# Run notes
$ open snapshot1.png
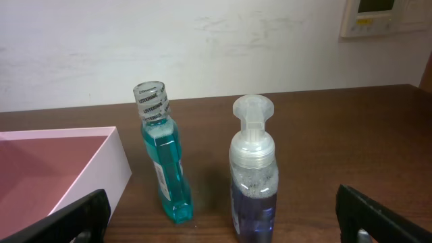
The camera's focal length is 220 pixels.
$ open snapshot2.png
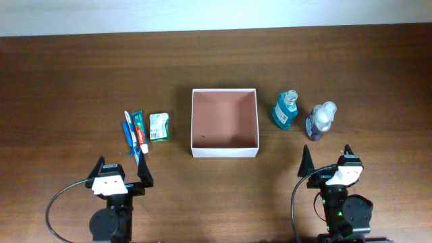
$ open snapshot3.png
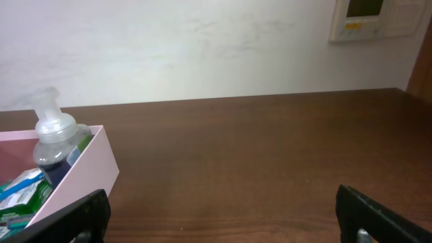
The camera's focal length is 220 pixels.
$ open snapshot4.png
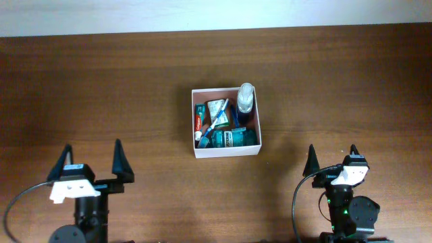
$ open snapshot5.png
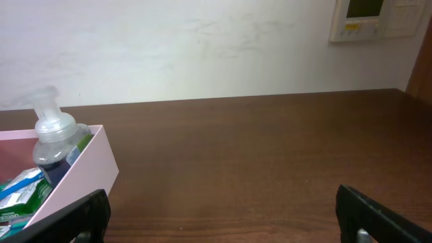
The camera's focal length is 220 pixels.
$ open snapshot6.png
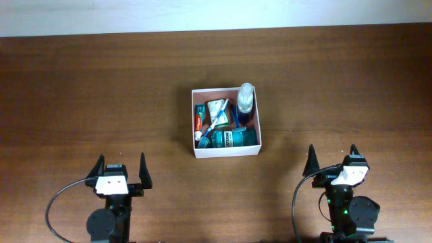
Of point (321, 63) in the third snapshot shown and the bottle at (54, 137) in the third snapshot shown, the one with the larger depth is point (321, 63) in the third snapshot shown.
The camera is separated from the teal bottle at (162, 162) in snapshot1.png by 0.225 meters.
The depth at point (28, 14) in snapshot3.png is 0.514 meters.
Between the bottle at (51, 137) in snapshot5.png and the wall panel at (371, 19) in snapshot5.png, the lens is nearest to the bottle.
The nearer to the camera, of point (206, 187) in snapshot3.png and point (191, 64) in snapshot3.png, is point (206, 187) in snapshot3.png.
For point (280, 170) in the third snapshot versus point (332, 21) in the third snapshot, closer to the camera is point (280, 170) in the third snapshot.
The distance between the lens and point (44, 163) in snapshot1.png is 0.354 meters.
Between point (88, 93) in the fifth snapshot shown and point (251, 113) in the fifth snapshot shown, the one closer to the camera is point (251, 113) in the fifth snapshot shown.
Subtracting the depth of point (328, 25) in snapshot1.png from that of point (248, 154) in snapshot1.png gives -0.349 meters.
